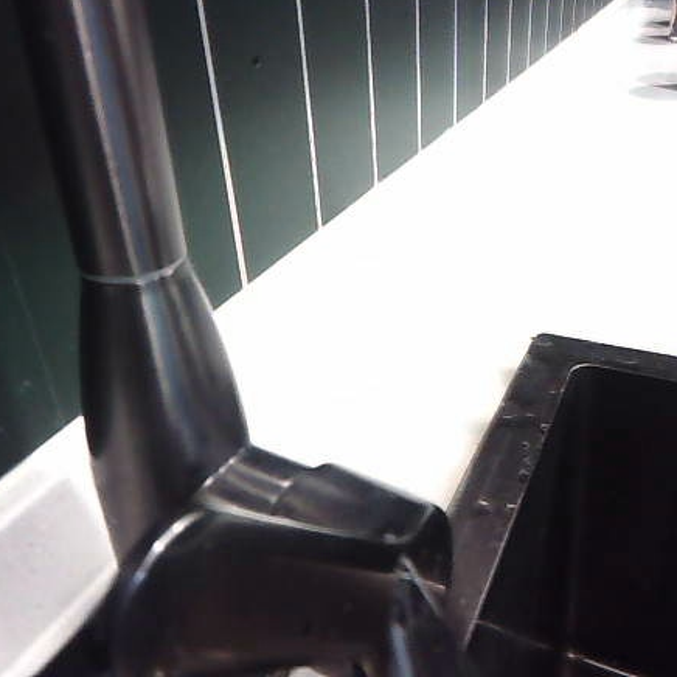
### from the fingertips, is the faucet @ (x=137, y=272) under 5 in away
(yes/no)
Yes.

